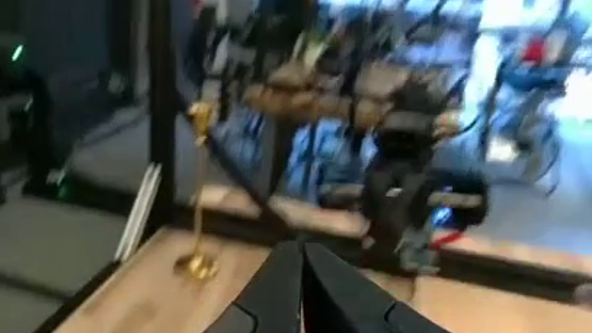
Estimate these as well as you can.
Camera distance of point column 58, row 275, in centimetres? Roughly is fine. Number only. 63
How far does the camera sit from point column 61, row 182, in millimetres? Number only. 849
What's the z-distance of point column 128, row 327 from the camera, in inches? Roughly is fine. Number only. 22
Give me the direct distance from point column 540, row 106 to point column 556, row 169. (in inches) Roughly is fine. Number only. 22
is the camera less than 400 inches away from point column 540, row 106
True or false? True.
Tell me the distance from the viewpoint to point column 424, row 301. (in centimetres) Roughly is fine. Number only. 43
